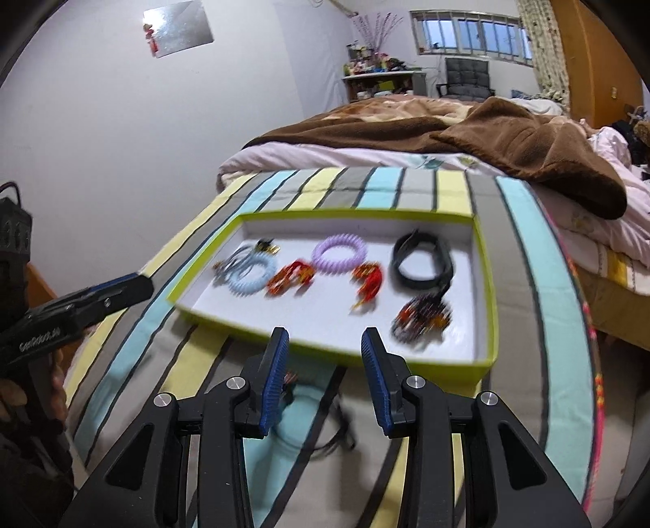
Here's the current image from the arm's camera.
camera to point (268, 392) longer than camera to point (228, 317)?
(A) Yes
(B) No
B
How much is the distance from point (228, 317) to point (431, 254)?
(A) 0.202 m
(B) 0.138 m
A
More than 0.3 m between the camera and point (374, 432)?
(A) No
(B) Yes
A
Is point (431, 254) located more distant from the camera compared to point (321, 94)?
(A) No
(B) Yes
A
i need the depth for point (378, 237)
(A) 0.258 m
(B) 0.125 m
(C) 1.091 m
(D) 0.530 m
A
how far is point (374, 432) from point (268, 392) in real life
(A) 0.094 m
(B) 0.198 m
A
